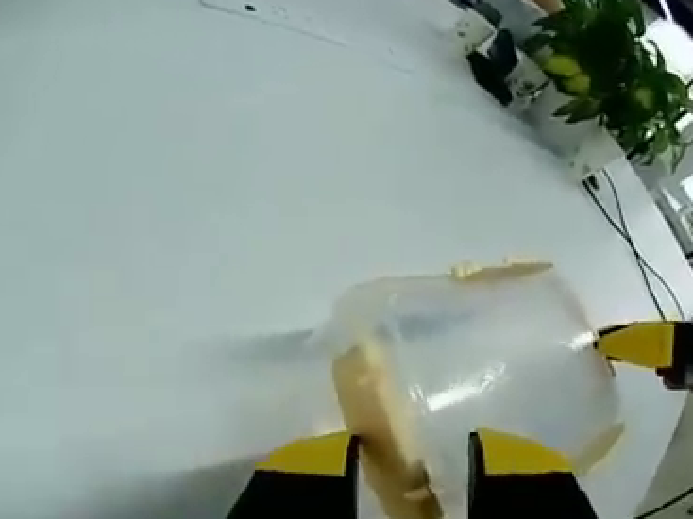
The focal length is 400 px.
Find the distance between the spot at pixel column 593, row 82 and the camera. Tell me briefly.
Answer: 51.0 cm.
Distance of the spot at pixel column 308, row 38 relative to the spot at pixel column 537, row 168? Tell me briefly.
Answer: Straight line: 37.8 cm.
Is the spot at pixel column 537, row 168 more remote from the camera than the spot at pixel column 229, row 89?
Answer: yes
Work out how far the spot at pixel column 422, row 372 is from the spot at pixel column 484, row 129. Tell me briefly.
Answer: Estimated: 45.5 cm.
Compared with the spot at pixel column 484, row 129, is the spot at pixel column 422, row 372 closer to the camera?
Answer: yes
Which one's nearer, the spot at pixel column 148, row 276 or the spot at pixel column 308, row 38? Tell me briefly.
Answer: The spot at pixel column 148, row 276 is in front.
